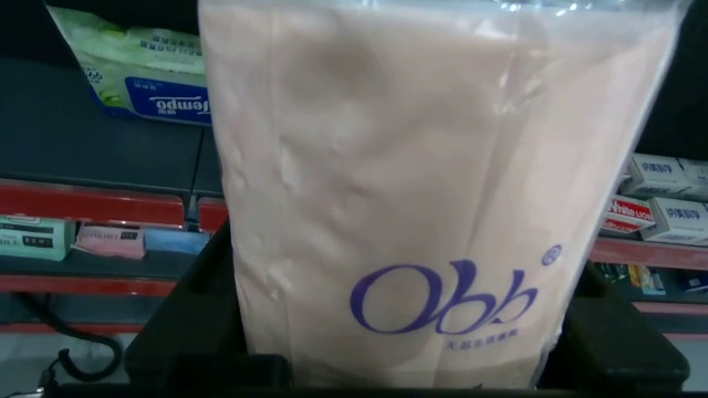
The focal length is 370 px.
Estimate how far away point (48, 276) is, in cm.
66.5
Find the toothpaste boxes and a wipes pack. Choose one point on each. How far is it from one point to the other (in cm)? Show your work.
Toothpaste boxes: at (664, 205), depth ≈ 53.9 cm
Wipes pack: at (144, 72), depth ≈ 32.2 cm
Offset across the image ≈ 65.9 cm
Depth offset = 53.9 − 32.2 = 21.7 cm
Straight-line distance = √(offset across the image² + depth offset²) = √(65.9² + 21.7²) = 69.4 cm
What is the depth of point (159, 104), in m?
0.360
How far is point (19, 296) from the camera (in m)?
0.917
